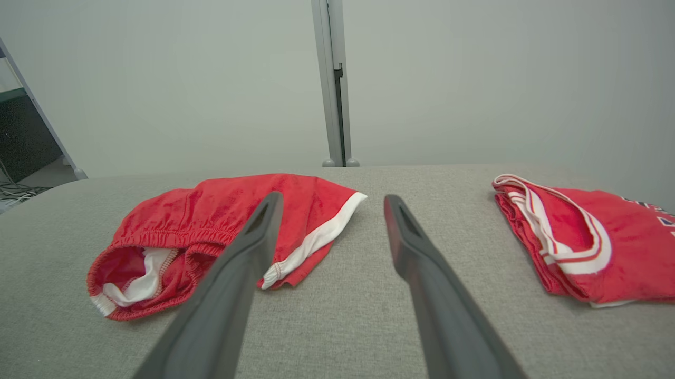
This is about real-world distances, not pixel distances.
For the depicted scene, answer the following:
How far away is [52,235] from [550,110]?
3.190ft

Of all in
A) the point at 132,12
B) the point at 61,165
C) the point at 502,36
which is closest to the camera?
the point at 502,36

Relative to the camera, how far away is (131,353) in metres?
0.195

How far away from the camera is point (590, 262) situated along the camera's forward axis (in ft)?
0.635

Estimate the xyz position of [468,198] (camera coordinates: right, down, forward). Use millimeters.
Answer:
(172, 15, 331)

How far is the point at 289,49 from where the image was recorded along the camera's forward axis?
1.997 feet

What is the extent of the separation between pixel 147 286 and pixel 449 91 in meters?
0.662

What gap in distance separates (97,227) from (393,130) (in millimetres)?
626

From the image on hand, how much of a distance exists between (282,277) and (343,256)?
2.53 inches

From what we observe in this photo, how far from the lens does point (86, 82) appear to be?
0.730 metres

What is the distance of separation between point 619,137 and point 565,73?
227 millimetres

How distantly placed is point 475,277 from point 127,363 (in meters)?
0.296

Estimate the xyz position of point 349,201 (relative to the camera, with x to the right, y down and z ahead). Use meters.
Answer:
(0.015, 0.017, 0.282)

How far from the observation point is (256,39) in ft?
1.995

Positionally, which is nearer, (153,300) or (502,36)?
(153,300)

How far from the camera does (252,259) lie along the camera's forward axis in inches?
2.97

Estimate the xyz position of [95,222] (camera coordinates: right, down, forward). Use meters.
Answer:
(-0.349, 0.052, 0.359)

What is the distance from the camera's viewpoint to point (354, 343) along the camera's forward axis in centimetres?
18.8

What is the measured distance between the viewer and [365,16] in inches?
21.82

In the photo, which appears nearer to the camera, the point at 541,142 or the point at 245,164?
the point at 541,142

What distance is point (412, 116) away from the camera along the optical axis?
652mm

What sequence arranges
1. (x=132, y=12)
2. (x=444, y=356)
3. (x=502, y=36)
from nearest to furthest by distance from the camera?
(x=444, y=356) → (x=502, y=36) → (x=132, y=12)

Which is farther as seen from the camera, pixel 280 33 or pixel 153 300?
pixel 280 33
